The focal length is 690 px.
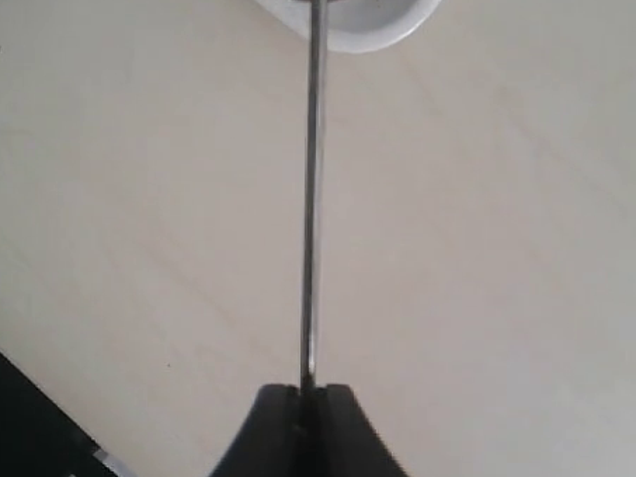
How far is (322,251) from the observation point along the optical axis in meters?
0.256

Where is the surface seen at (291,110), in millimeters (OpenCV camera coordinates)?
(-10, -46, 248)

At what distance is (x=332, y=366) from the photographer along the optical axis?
0.264 m

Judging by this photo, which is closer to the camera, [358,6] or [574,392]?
[358,6]

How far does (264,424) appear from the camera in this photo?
0.099 metres

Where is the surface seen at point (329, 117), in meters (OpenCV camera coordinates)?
(0.004, -0.043, 0.247)

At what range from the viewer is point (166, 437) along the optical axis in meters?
0.273

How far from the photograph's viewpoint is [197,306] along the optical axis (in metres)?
0.263

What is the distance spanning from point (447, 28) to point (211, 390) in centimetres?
15.9

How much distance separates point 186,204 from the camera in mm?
256

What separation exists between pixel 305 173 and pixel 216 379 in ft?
0.287

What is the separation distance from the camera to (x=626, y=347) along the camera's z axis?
0.256 metres

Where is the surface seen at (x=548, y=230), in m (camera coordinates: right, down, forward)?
(0.082, -0.003, 0.250)

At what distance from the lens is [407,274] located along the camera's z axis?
0.840ft

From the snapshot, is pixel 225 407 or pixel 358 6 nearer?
pixel 358 6

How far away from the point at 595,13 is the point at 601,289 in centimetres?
9.6

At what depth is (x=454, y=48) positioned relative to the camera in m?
0.241

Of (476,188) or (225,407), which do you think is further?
(225,407)

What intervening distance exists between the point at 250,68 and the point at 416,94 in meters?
0.059

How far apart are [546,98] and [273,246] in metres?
0.109

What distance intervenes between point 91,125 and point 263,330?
0.099 metres
